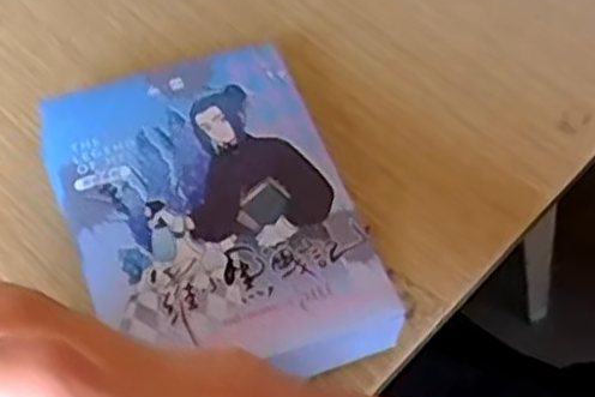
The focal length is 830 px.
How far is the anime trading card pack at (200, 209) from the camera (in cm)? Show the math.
Edge pixels: (199, 58), (311, 376)
Real size: about 14.0 cm
Size in the image = sqrt((311 - 199)^2 + (376 - 58)^2) = 337 px
Distance = focal length * real size / size in the image = 830 * 14.0 / 337 = 34.5 cm
